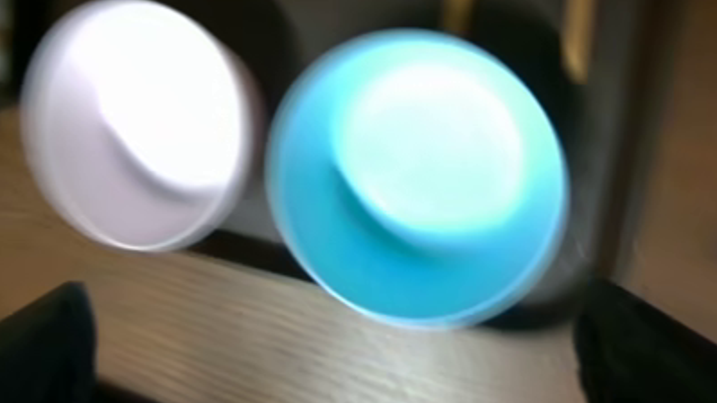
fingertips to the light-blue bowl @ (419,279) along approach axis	5.4 inches
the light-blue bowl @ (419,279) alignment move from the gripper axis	Right 1.7 inches, then down 4.1 inches
